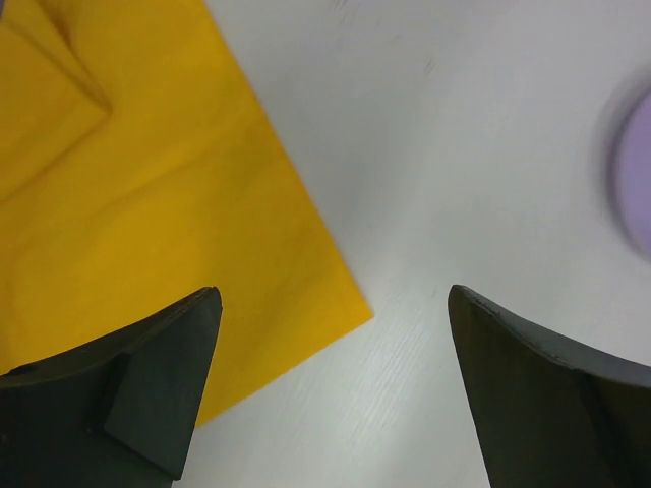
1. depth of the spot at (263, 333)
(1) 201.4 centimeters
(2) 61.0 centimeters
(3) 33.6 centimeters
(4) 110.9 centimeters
(3)
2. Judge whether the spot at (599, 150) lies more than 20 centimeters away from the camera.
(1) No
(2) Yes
(2)
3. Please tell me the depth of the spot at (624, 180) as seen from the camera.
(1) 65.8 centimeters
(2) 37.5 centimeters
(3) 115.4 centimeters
(2)
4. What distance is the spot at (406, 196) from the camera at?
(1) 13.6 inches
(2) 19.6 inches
(1)
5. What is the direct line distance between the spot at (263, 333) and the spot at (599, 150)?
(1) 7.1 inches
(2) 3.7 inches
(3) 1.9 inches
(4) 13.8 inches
(4)
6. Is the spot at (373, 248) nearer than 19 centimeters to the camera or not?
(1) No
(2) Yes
(1)
